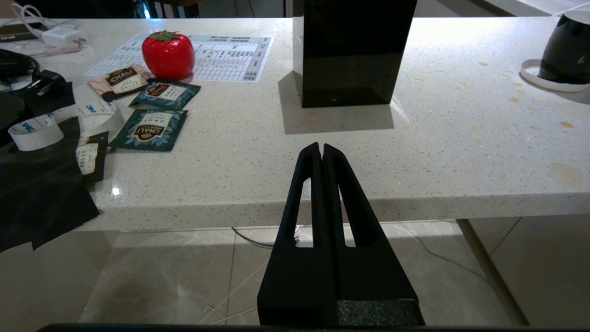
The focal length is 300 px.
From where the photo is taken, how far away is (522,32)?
0.656 meters

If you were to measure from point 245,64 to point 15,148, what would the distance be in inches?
14.16

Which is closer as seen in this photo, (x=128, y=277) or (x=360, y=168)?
(x=360, y=168)

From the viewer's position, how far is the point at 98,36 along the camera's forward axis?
0.649m

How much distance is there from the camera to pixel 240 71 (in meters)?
0.529

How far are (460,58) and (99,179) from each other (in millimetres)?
627

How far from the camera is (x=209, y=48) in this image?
60.7cm

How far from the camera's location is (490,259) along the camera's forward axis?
110.1cm

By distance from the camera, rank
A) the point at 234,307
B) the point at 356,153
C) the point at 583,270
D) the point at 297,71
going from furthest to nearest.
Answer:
the point at 234,307 > the point at 583,270 > the point at 297,71 > the point at 356,153

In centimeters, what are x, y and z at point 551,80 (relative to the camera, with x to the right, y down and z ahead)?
(42.1, -14.7, 47.9)

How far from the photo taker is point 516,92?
0.468 m

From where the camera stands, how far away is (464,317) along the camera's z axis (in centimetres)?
100.0

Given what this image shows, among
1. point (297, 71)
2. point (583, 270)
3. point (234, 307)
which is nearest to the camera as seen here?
point (297, 71)

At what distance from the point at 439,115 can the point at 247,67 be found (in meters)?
0.338

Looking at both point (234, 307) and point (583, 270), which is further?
point (234, 307)

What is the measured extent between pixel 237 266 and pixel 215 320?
0.702ft

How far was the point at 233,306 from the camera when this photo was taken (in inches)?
42.99

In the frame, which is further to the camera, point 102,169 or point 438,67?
point 438,67

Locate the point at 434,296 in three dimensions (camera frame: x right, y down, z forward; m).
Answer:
(0.499, 0.454, 1.050)

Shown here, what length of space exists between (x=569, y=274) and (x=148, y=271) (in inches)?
55.11

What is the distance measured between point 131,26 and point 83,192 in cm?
56.5

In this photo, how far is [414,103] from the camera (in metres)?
0.451

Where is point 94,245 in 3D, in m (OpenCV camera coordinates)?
(-0.788, 0.294, 1.141)
